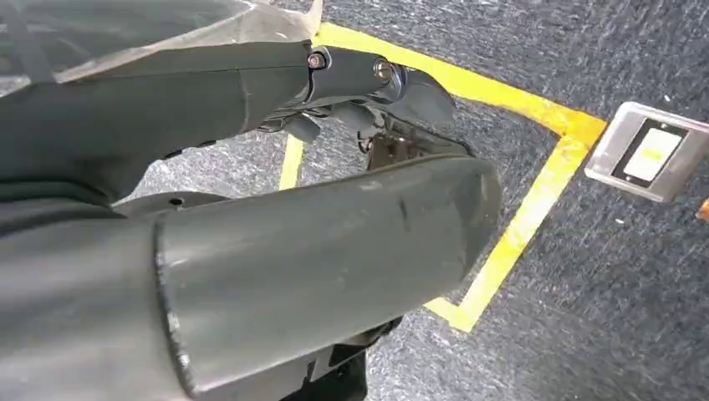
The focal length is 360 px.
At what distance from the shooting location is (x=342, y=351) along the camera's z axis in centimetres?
28.2
